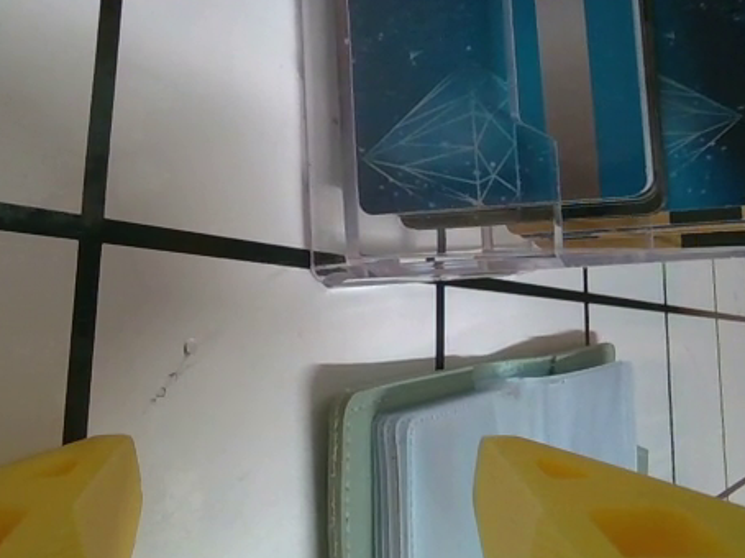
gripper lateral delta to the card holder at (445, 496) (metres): right: 0.032
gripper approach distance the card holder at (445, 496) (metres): 0.037
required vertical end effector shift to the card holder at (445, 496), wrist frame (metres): down: 0.048
